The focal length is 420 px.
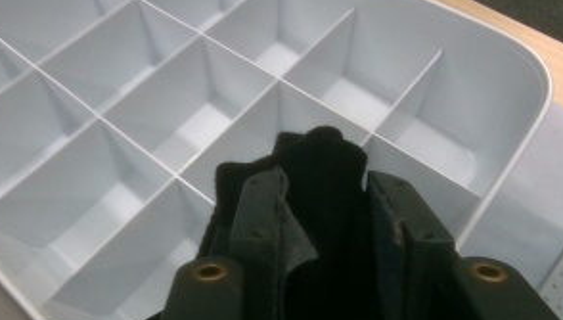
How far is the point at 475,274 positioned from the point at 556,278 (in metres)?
0.10

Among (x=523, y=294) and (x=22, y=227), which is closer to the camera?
(x=523, y=294)

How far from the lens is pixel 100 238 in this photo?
24.6 centimetres

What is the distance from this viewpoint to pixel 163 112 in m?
0.27

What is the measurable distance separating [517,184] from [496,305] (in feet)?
0.75

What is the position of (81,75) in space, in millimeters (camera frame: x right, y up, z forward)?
(-132, 55, 275)

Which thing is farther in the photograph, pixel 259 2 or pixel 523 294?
pixel 259 2

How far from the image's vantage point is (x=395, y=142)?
27.0 centimetres

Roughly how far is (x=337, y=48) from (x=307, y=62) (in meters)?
0.04

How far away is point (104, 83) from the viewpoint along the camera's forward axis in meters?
0.29

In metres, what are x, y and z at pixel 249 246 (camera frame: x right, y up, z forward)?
(-0.006, -0.015, 0.072)

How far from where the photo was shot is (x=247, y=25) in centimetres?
28.9

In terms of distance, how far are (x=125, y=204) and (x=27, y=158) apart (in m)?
0.08

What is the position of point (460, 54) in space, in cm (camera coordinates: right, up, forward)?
(10.1, 6.0, 23.7)

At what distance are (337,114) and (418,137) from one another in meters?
0.08

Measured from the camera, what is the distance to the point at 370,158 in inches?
8.83

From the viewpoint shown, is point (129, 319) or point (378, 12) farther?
point (378, 12)

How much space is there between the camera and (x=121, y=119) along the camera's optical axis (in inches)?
9.51

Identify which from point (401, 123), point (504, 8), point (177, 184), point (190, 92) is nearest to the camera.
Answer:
point (177, 184)

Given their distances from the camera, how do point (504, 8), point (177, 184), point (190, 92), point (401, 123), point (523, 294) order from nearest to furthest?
1. point (523, 294)
2. point (177, 184)
3. point (401, 123)
4. point (190, 92)
5. point (504, 8)

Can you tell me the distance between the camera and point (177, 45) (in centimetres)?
28.5

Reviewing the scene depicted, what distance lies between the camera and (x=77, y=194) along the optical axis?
242mm

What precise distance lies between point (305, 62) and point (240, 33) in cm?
6.3
